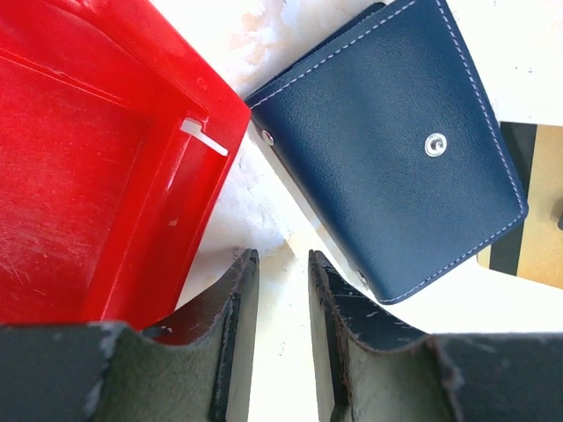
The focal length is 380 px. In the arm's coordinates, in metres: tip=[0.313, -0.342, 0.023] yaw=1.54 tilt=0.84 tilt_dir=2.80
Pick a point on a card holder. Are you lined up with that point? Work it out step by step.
Card holder: at (373, 113)
Where the gripper would land, going straight down: (275, 255)
Offset right in the picture ≈ 0.027 m
Offset up in the picture ≈ 0.056 m
Picture right, in the arm's axes = (cos(yaw), sin(yaw)) = (cos(1.54), sin(1.54)) = (0.031, 1.000)
Picture up, in the arm's axes = (-sin(yaw), cos(yaw)) = (-1.000, 0.031)
Move = offset right · picture right + offset up · picture up = 0.027 · (0.031, 1.000) + 0.056 · (-1.000, 0.031) = (-0.055, 0.029) m
Target = tip + move = (0.313, -0.342) + (-0.055, 0.029) = (0.258, -0.313) m
Length of the move = √((-0.055)² + 0.029²) = 0.062 m
Lined up (within 0.02 m)? 0.062 ≥ 0.02, so no
